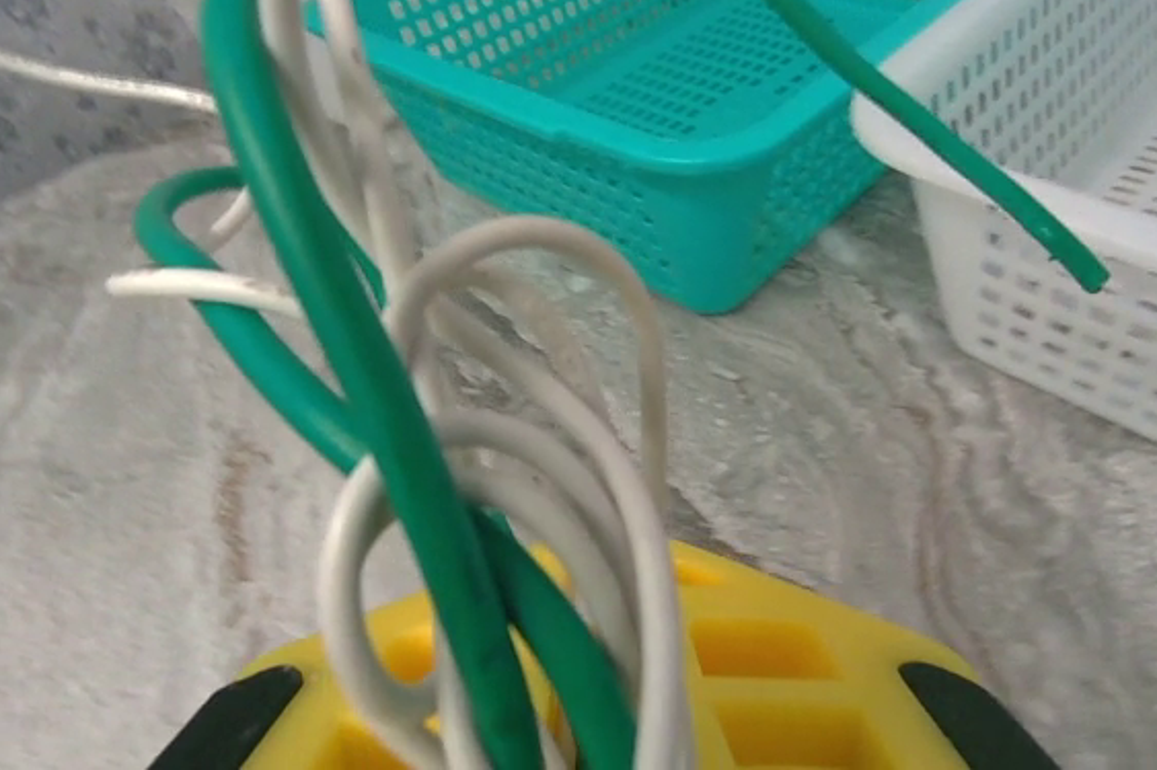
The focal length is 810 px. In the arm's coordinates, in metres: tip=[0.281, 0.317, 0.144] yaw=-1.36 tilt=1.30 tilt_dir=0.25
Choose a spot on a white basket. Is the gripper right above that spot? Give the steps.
White basket: pixel (1092, 62)
Spot straight below the gripper: below the image
Offset right in the image ≈ 0.194 m
Offset up in the image ≈ 0.251 m
Image right, in the arm's axes = (cos(yaw), sin(yaw)) = (cos(-1.36), sin(-1.36)) = (0.209, -0.978)
Image up, in the arm's axes = (-sin(yaw), cos(yaw)) = (0.978, 0.209)
Move = offset right × image right + offset up × image up = 0.194 × (0.209, -0.978) + 0.251 × (0.978, 0.209) = (0.286, -0.137) m
New position = tip + move = (0.281, 0.317) + (0.286, -0.137) = (0.567, 0.180) m
Length of the move = √(0.286² + (-0.137)²) = 0.317 m
Lined up (within 0.02 m)? 0.317 ≥ 0.02, so no
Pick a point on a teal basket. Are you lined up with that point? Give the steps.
Teal basket: pixel (584, 70)
Spot straight below the gripper: below the image
Offset right in the image ≈ -0.019 m
Offset up in the image ≈ 0.378 m
Image right, in the arm's axes = (cos(yaw), sin(yaw)) = (cos(-1.36), sin(-1.36)) = (0.209, -0.978)
Image up, in the arm's axes = (-sin(yaw), cos(yaw)) = (0.978, 0.209)
Move = offset right × image right + offset up × image up = -0.019 × (0.209, -0.978) + 0.378 × (0.978, 0.209) = (0.366, 0.098) m
New position = tip + move = (0.281, 0.317) + (0.366, 0.098) = (0.647, 0.415) m
Length of the move = √(0.366² + 0.098²) = 0.379 m
Lined up (within 0.02 m)? 0.379 ≥ 0.02, so no
